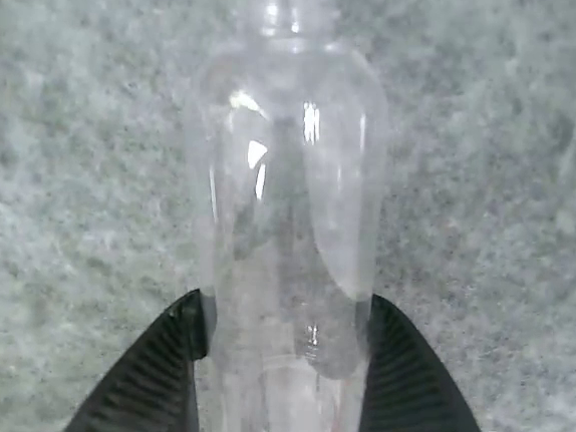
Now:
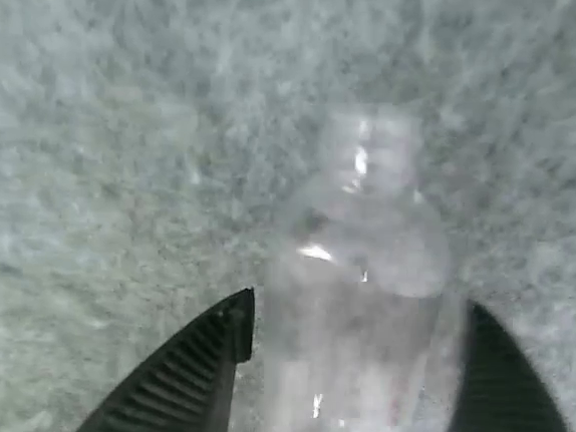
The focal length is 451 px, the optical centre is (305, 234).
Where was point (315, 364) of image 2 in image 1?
hidden
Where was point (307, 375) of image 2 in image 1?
hidden
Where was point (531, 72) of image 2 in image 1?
out of view
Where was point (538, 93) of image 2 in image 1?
out of view
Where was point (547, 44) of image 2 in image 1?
out of view
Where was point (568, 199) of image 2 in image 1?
out of view
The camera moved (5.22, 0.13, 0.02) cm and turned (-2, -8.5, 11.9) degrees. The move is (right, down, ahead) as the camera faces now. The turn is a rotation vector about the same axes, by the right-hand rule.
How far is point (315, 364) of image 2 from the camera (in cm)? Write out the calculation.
Same point in image 1: hidden, so can't triangulate
Estimated depth ≈ 13.6 cm
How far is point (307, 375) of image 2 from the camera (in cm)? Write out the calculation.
Same point in image 1: hidden, so can't triangulate
Estimated depth ≈ 13.8 cm
